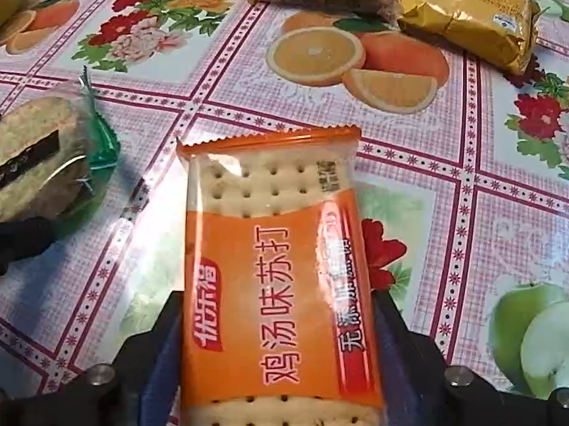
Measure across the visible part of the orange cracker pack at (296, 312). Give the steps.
True span ~ 5.2 cm
Endpoints: (181, 325), (372, 304)
Span in pixels = sqrt((372 - 181)**2 + (325 - 304)**2) = 192 px
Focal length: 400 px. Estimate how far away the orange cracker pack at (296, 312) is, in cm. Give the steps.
Depth = focal length * true span / span in pixels = 400 * 5.2 / 192 = 10.8 cm
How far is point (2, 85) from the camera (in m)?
0.188
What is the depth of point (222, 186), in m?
0.121
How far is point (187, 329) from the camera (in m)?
0.100
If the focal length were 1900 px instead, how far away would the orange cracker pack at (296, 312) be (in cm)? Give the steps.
Depth = focal length * true span / span in pixels = 1900 * 5.2 / 192 = 51.5 cm
